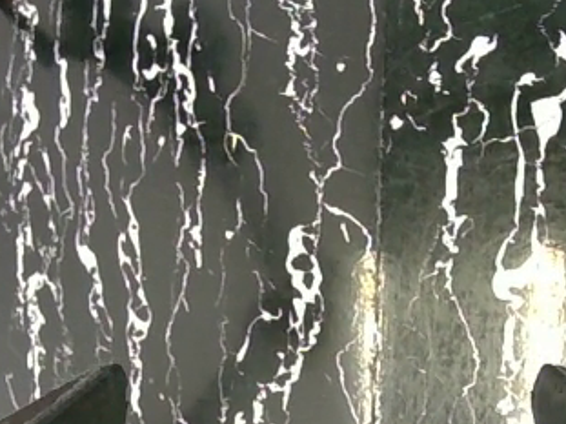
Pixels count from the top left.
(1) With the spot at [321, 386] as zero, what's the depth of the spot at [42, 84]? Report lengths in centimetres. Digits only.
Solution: 19.8
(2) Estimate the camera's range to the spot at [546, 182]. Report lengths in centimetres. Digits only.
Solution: 31.4
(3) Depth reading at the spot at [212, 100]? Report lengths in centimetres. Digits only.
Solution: 46.2
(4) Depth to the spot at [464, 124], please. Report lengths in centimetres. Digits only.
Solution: 34.2
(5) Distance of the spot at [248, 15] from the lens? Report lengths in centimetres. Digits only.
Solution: 44.2
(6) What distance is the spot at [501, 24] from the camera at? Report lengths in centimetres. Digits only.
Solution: 33.1
